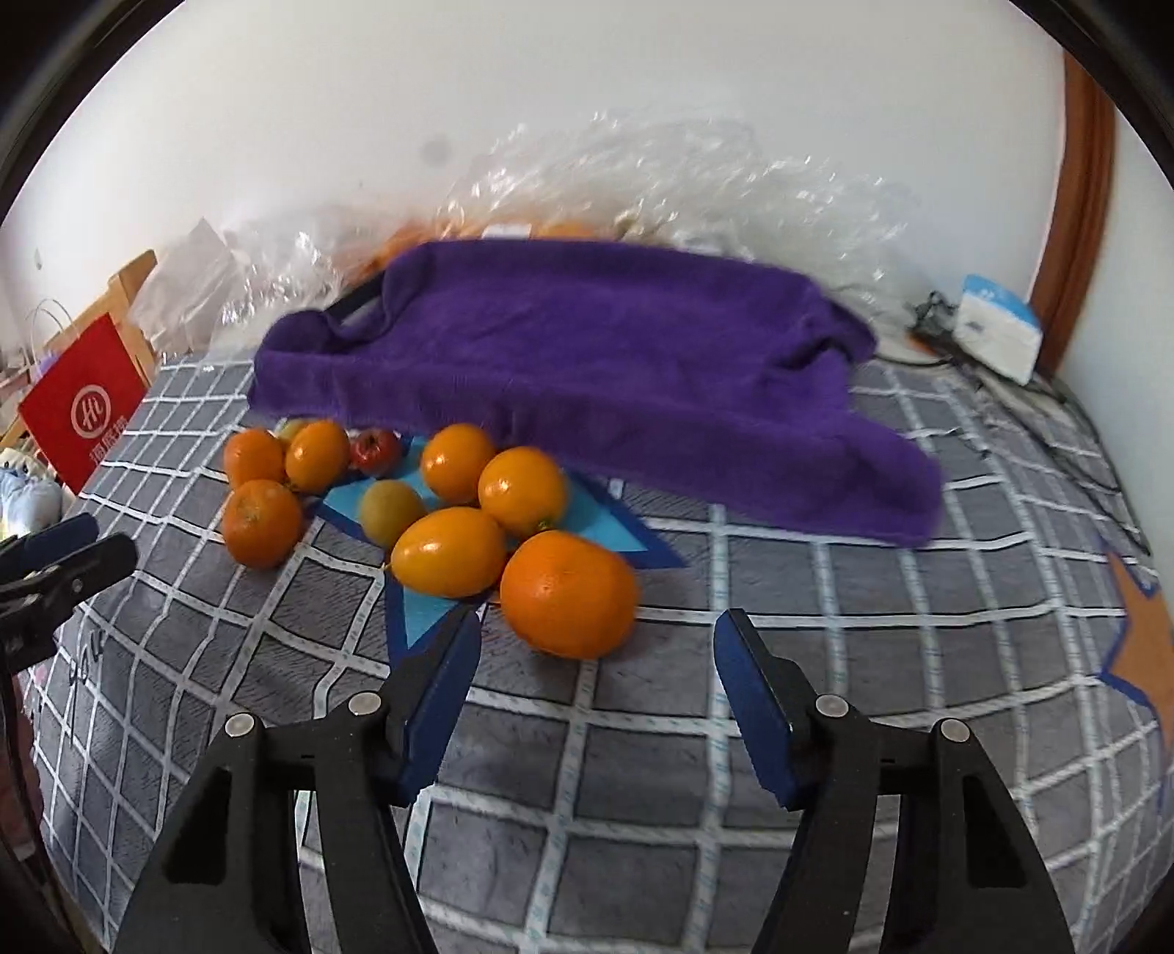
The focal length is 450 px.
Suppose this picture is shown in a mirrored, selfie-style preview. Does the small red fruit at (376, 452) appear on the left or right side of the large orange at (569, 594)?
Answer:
right
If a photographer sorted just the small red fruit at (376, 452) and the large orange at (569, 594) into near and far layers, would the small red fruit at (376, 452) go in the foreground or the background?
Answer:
the background
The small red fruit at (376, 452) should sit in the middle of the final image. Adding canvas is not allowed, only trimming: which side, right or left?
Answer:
right
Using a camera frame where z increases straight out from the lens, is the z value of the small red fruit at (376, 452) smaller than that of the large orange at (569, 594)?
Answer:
no
